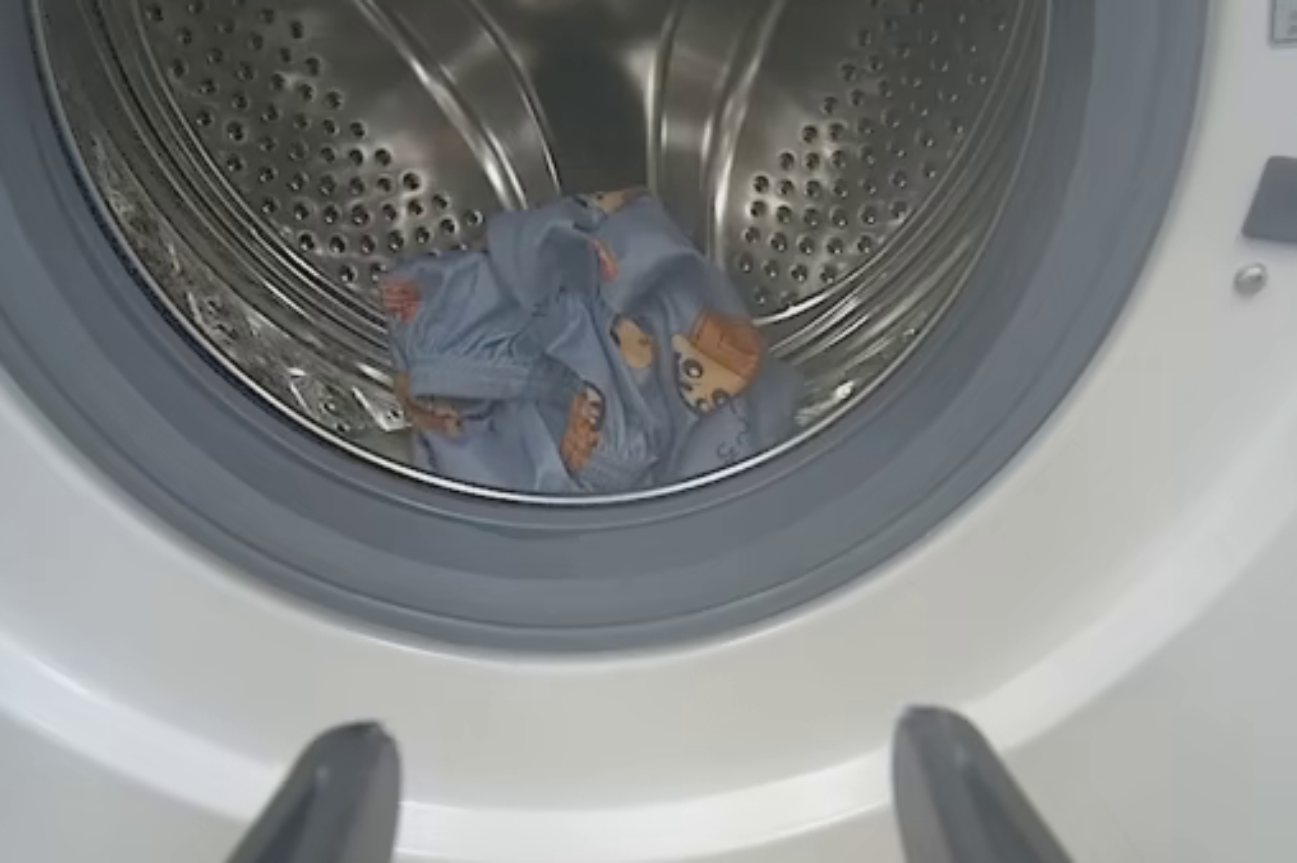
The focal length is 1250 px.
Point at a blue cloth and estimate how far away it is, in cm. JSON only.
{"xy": [596, 381], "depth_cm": 48.9}
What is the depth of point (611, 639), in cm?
38.8
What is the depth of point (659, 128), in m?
0.607
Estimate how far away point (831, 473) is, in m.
0.367
